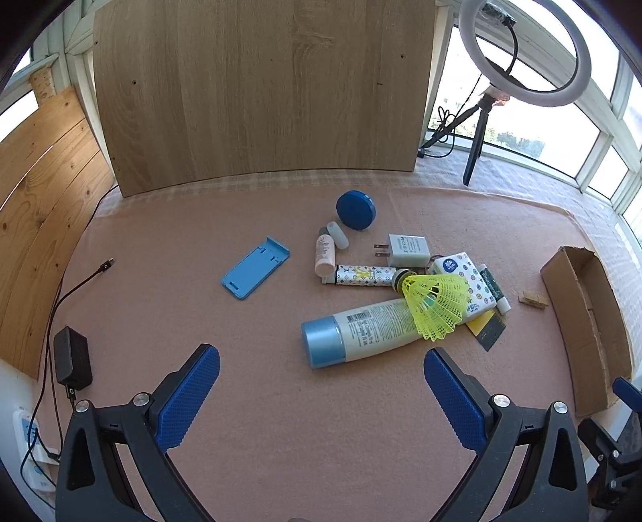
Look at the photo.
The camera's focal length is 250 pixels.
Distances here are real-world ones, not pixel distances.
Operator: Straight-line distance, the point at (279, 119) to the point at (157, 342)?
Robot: The distance is about 338 mm.
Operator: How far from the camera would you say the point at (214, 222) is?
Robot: It's 310 mm away.
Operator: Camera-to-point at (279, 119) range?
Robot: About 313 mm.
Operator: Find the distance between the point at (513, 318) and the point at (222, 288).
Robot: I'd say 358 mm.
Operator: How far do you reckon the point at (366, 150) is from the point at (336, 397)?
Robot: They're about 358 mm apart.
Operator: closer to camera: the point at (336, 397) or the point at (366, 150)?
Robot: The point at (336, 397), it seems.
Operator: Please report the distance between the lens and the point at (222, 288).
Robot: Close to 254 mm.
